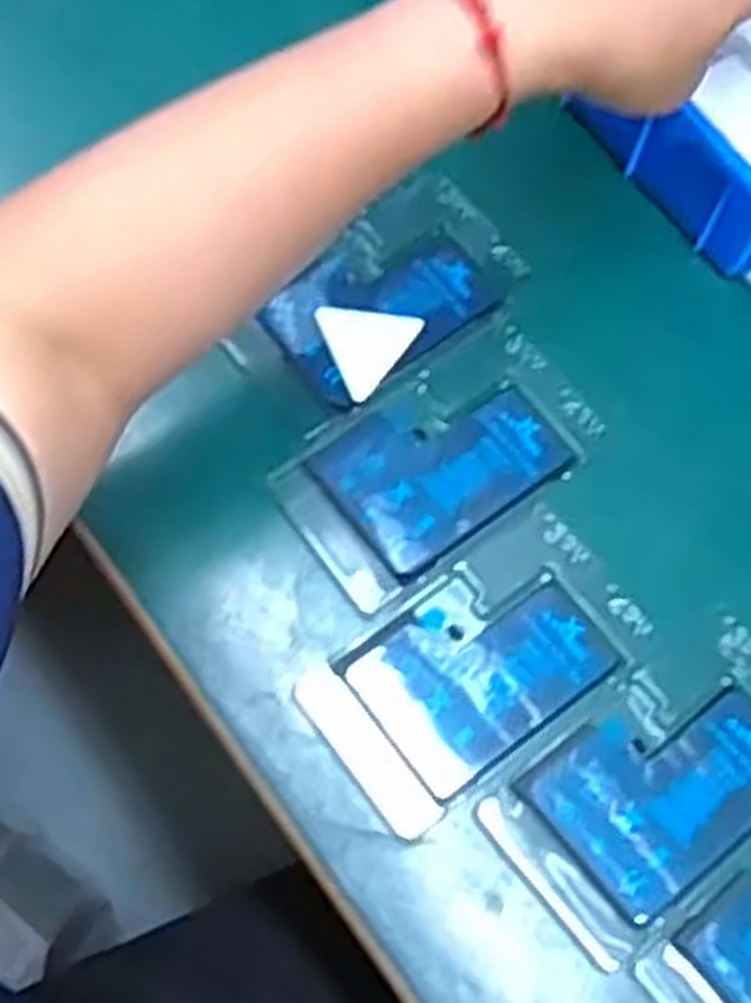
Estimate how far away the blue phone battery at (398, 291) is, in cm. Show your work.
Edge pixels: (297, 370), (467, 250)
Real size ≈ 9.1 cm
Size in pixels = sqrt((467 - 297)^2 + (370 - 250)^2) = 208 px
Focal length ≈ 1180 px
Distance = focal length * real size / size in pixels = 1180 * 9.1 / 208 = 51.6 cm
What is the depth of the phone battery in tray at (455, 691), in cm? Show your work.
Edge pixels: (349, 774), (566, 593)
Real size ≈ 11.0 cm
Size in pixels = sqrt((566 - 349)^2 + (774 - 593)^2) = 283 px
Distance = focal length * real size / size in pixels = 1180 * 11.0 / 283 = 45.9 cm
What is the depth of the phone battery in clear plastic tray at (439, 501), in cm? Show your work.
Edge pixels: (314, 552), (526, 396)
Real size ≈ 10.9 cm
Size in pixels = sqrt((526 - 314)^2 + (552 - 396)^2) = 263 px
Distance = focal length * real size / size in pixels = 1180 * 10.9 / 263 = 48.9 cm
